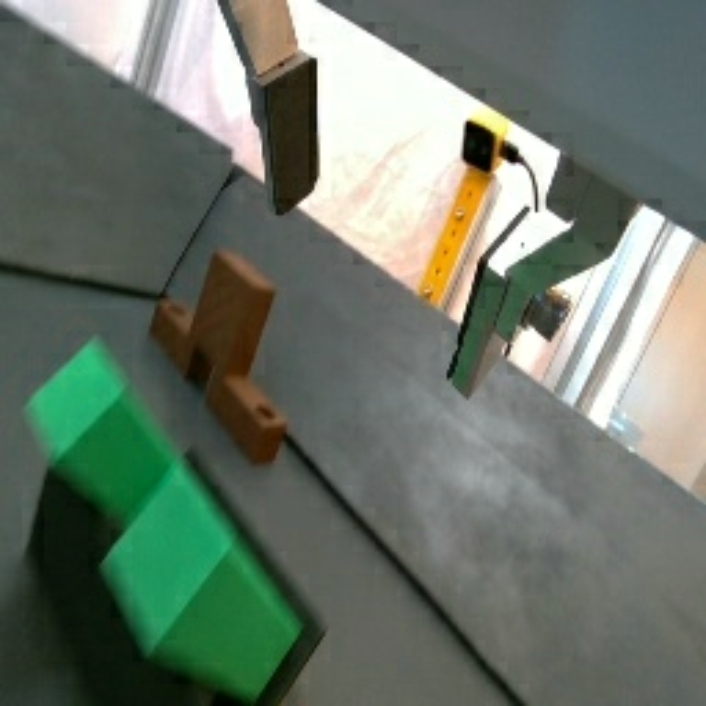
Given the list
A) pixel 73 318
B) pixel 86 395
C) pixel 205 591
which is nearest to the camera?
pixel 205 591

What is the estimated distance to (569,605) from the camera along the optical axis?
12.85 inches

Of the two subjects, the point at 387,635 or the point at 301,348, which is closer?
the point at 387,635

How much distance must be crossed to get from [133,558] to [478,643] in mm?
273

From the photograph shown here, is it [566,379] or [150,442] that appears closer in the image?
[150,442]

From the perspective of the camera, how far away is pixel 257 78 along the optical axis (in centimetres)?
13.4

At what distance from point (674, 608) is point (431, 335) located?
10.45 inches

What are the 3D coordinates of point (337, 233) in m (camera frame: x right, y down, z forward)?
(-0.010, -0.133, 0.625)

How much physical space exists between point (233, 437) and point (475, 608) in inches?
8.83

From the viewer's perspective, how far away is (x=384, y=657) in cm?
27.5

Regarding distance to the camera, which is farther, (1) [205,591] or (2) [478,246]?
(2) [478,246]

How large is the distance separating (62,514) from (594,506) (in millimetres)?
380

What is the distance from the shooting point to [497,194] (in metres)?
0.532

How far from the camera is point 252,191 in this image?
629mm

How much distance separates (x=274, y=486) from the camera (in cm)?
35.8

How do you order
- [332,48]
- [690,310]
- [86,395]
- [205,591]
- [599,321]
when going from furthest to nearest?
[332,48] > [690,310] > [599,321] > [86,395] > [205,591]

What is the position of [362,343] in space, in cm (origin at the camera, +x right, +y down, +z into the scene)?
(2.0, -1.0, 47.1)

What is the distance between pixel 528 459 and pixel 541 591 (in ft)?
0.290

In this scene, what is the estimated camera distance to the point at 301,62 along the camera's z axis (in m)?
0.137

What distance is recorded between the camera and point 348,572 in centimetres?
32.2

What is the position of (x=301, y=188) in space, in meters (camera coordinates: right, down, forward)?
(-0.016, -0.047, 0.162)

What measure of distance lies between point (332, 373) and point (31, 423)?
26.2 centimetres

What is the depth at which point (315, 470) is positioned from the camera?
40.6cm
